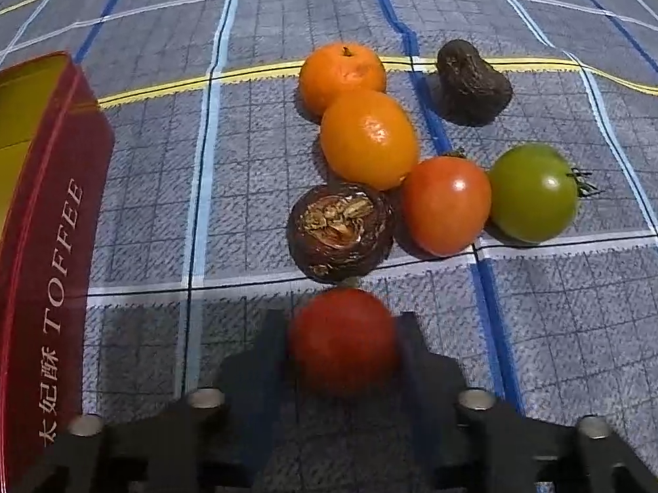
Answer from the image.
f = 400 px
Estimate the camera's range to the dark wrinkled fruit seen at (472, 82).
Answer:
Somewhere near 157 mm.
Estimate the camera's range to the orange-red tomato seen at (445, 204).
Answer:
Somewhere near 122 mm.
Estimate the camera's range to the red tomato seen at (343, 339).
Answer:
Somewhere near 100 mm.
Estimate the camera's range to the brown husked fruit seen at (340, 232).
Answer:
Somewhere near 124 mm.
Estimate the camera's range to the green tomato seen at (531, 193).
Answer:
Somewhere near 122 mm.
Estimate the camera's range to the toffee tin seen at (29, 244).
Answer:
Somewhere near 96 mm.
